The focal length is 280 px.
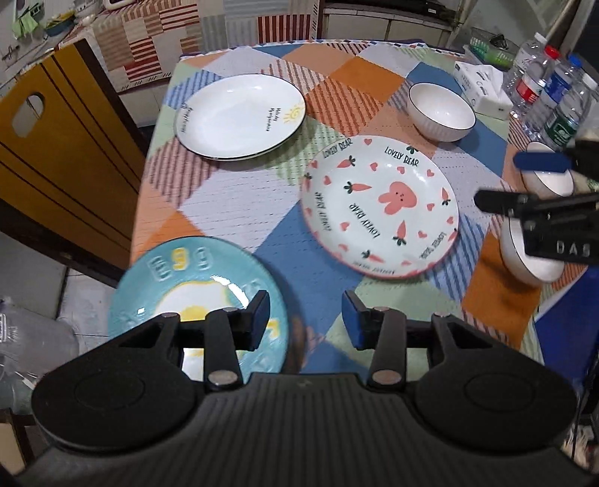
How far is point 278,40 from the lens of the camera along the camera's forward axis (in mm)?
1125

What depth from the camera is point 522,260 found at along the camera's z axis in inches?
12.02

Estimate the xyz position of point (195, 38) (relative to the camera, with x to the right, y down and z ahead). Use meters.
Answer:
(-0.508, -0.909, 1.013)

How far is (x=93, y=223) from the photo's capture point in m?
0.438

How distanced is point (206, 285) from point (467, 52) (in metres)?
0.769

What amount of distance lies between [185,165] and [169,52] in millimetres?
1124

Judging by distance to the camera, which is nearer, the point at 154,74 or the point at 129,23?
the point at 129,23

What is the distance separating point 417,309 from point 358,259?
90 millimetres

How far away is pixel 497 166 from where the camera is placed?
15.61 inches

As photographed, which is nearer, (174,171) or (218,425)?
(218,425)

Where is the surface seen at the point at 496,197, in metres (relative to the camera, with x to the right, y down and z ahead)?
(0.140, -0.025, 0.168)

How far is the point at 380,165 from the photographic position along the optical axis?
0.368 m

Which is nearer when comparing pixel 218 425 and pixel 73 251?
pixel 218 425

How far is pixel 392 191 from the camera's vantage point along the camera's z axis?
1.150ft

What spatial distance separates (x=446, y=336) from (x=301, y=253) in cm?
24.8

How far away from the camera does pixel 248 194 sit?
35.2cm

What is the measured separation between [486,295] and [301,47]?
1.968ft

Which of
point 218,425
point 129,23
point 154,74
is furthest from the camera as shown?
point 154,74

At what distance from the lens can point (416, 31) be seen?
1118mm

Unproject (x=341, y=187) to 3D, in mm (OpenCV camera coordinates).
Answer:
(47, -56, 351)

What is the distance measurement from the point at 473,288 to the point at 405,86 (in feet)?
1.319

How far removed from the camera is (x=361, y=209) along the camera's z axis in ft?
1.105

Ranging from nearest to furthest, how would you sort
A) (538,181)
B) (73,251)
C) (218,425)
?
1. (218,425)
2. (538,181)
3. (73,251)
